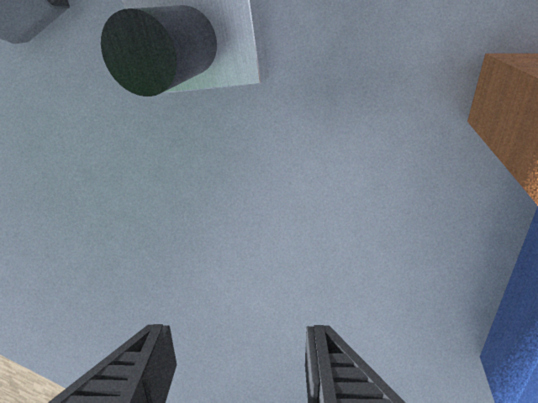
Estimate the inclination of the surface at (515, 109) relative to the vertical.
0 deg

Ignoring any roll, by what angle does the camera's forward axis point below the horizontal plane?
57 deg

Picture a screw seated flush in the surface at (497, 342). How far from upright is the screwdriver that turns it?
90 deg

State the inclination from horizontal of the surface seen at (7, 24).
0 deg

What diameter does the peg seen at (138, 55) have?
27 mm

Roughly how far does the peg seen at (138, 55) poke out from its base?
39 mm

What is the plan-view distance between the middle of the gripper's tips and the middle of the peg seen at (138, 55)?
77 mm

